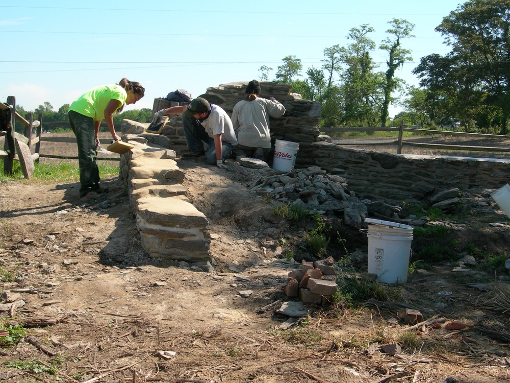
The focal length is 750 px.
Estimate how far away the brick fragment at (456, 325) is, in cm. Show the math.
Opposite edges: (444, 325), (466, 325)
Real size: about 11.6 cm
Apparent size = 466 - 444 = 22 px
Distance from the camera = focal length * real size / apparent size = 750 * 11.6 / 22 = 395.5 cm
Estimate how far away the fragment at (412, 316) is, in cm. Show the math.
Opposite edges: (403, 317), (422, 317)
Real size: about 10.5 cm
Apparent size = 422 - 403 = 19 px
Distance from the camera = focal length * real size / apparent size = 750 * 10.5 / 19 = 414.5 cm
